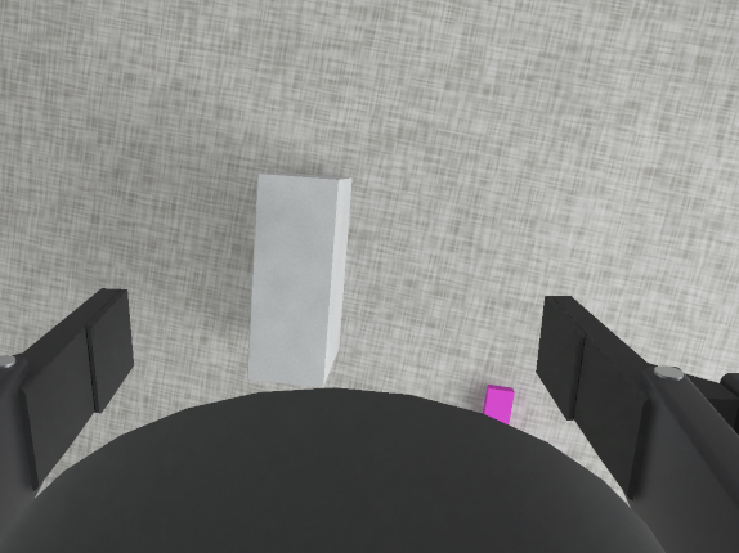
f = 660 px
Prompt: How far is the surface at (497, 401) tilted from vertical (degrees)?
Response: 90 degrees

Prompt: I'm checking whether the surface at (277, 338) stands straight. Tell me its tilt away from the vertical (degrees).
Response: 90 degrees

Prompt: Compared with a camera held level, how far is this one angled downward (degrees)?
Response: 80 degrees

